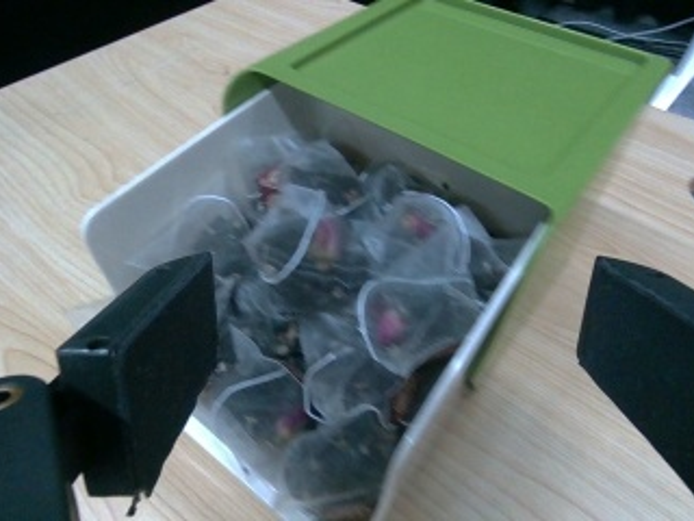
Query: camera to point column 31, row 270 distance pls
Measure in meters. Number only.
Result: 0.295
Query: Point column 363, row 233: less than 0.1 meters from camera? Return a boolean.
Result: False
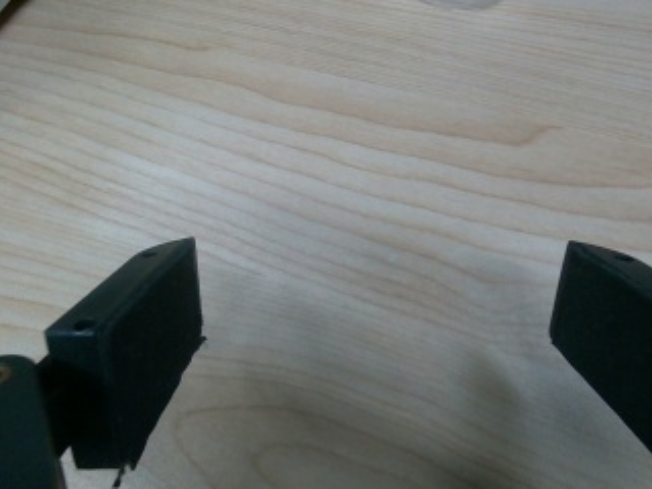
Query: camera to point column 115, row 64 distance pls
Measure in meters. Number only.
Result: 0.175
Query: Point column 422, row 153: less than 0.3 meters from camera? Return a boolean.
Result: True
